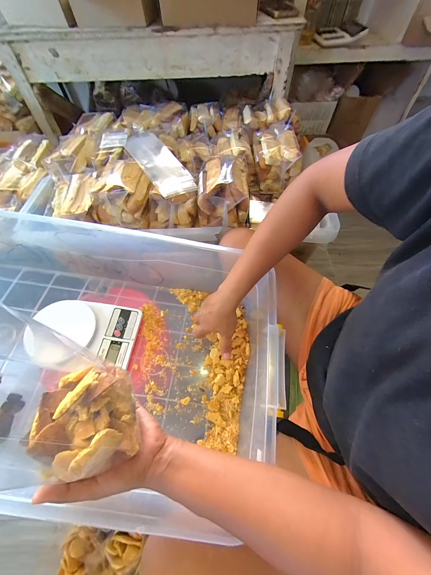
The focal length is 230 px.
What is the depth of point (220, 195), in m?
0.512
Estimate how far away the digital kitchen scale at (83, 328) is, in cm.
49.1
